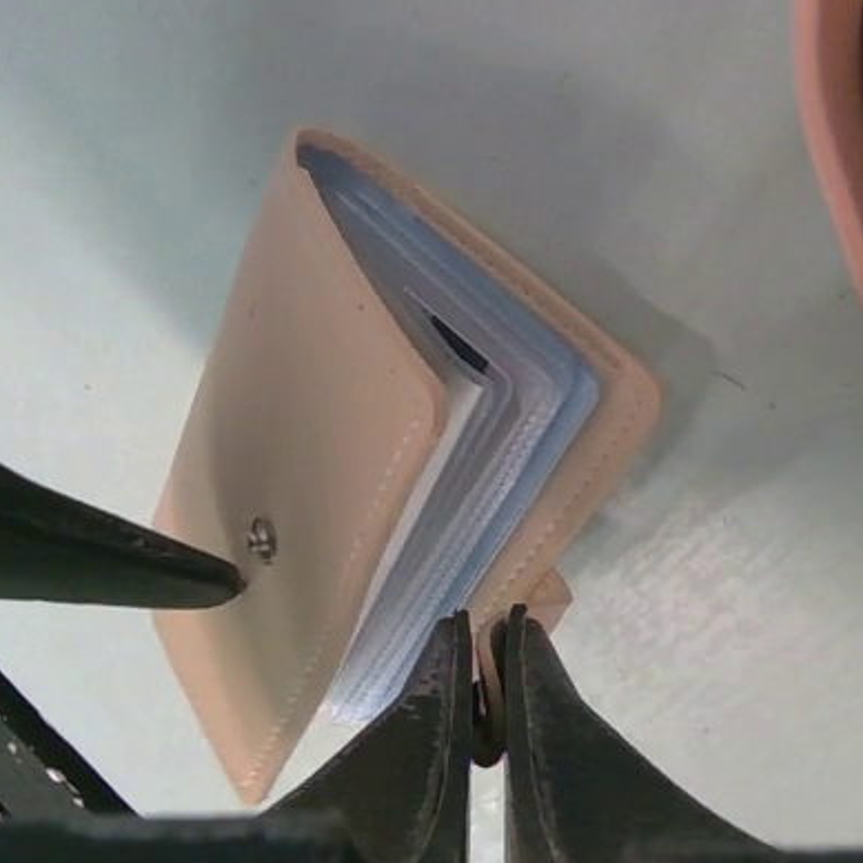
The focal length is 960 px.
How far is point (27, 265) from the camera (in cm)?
21.7
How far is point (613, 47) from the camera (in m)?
0.14
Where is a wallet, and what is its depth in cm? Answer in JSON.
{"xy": [424, 415], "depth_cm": 13.2}
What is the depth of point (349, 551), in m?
0.15
